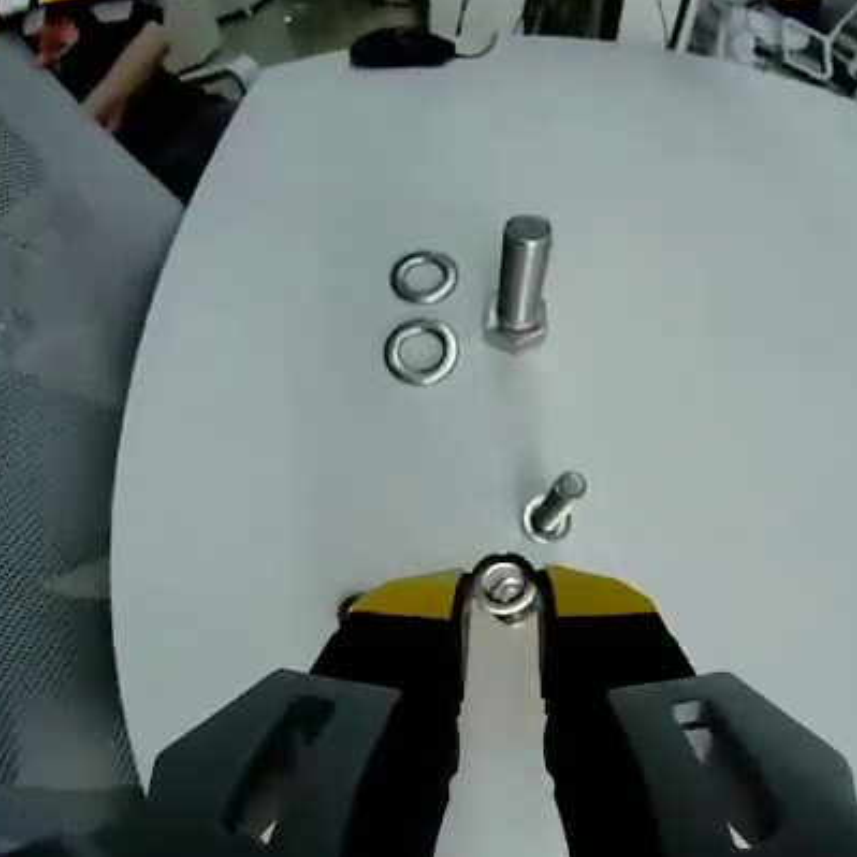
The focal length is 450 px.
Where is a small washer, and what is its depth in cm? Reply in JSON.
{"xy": [424, 258], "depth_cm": 24.6}
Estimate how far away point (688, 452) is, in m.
0.194
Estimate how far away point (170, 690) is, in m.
0.129
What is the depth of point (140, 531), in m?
0.166
